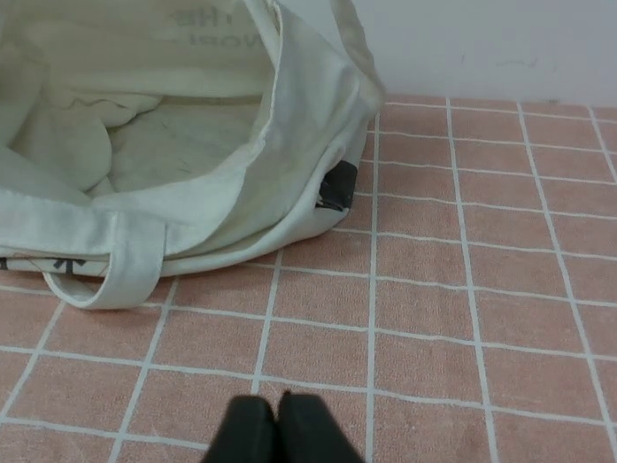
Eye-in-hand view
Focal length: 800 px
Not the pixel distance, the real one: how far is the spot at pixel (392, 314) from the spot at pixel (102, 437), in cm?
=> 13.7 cm
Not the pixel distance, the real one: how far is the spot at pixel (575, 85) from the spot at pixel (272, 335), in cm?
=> 32.6 cm
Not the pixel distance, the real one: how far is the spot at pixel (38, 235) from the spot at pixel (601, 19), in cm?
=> 38.4 cm
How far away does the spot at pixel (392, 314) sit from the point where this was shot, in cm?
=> 35.3 cm
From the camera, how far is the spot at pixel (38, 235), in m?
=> 0.326 m
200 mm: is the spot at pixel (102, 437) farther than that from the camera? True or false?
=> true
